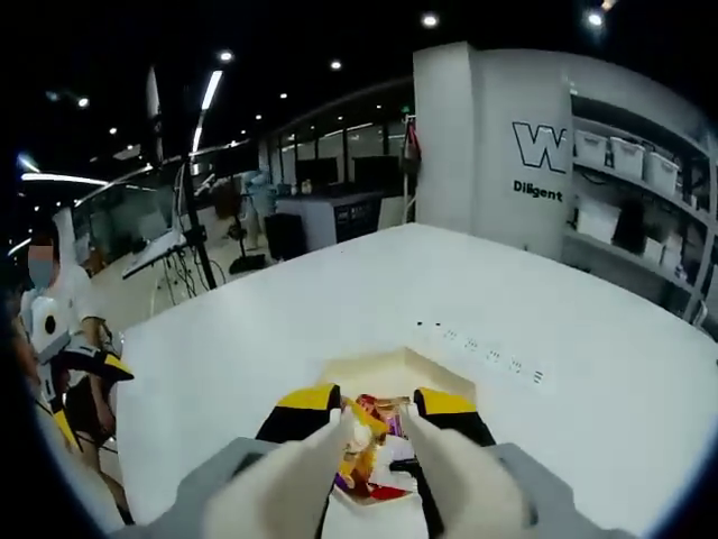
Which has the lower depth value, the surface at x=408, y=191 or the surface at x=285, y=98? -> the surface at x=408, y=191
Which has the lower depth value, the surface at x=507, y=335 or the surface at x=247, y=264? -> the surface at x=507, y=335
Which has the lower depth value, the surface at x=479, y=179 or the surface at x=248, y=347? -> the surface at x=248, y=347
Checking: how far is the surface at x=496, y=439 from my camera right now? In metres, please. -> ~0.21 meters
